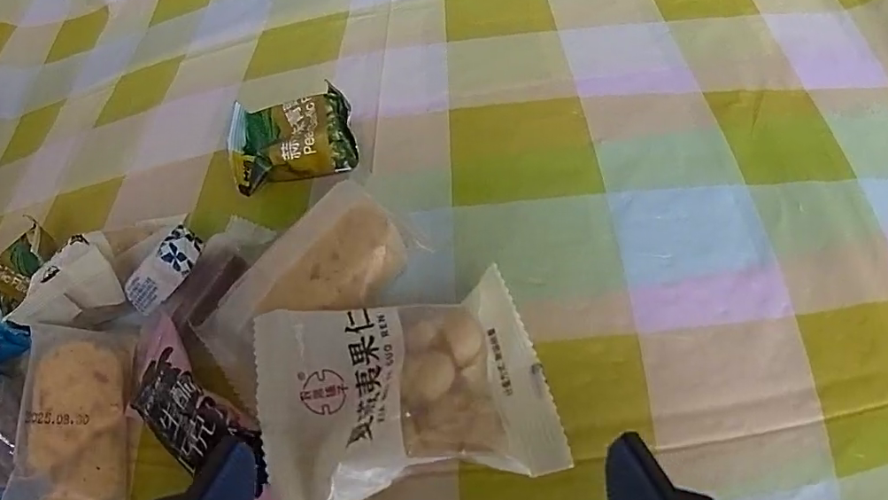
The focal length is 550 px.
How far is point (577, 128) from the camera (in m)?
0.208
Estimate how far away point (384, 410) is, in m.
0.138
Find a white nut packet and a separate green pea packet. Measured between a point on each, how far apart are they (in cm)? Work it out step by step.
White nut packet: pixel (372, 393), depth ~ 14.5 cm
Separate green pea packet: pixel (303, 136), depth ~ 20.1 cm
Gap in the image plane ~ 9.5 cm
Depth gap = 20.1 - 14.5 = 5.6 cm
Total distance = sqrt(gap in the image plane**2 + depth gap**2) = sqrt(9.5**2 + 5.6**2) = 11.0 cm
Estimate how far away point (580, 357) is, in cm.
16.0
